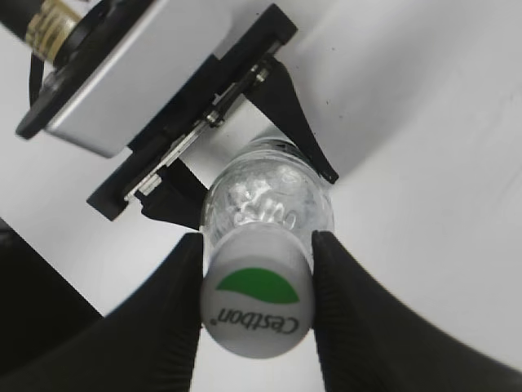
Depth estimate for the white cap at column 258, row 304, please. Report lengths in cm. Maybe 10.6 centimetres.
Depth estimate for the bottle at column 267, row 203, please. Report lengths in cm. Maybe 15.6 centimetres.
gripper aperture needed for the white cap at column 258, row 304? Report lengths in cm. 2.9 centimetres
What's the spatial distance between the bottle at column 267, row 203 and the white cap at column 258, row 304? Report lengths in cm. They're about 5.6 centimetres apart.
